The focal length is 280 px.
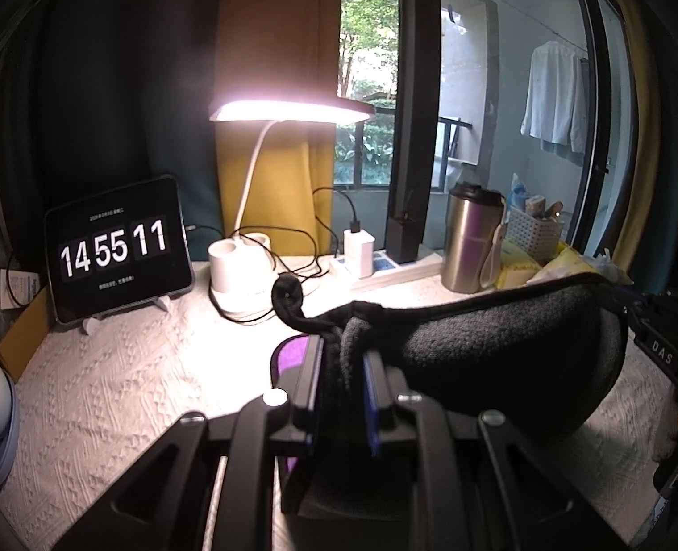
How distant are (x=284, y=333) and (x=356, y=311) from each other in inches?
8.33

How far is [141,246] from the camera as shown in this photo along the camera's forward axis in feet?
1.05

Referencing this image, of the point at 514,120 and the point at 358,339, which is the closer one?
the point at 358,339

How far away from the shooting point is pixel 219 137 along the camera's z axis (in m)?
0.32

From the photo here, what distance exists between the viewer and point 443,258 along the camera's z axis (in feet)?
1.36

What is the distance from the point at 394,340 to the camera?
133mm

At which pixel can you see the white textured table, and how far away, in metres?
(118, 382), 0.213 metres

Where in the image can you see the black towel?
(498, 347)

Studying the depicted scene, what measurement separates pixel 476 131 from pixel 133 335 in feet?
7.98

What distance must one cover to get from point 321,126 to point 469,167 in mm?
2047

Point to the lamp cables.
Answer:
(293, 257)

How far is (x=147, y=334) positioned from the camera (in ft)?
0.94

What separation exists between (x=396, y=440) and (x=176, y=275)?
1.253 ft

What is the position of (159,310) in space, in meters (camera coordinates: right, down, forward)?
(-0.257, 0.049, 0.330)

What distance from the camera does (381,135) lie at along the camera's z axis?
1.99 metres

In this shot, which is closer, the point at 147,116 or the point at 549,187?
the point at 147,116

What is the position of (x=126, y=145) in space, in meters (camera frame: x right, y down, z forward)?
(-0.321, -0.197, 0.286)

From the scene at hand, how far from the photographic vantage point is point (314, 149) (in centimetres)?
34.4

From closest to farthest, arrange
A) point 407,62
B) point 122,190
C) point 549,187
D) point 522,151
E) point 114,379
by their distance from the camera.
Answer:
1. point 114,379
2. point 122,190
3. point 407,62
4. point 549,187
5. point 522,151

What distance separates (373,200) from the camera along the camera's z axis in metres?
2.00
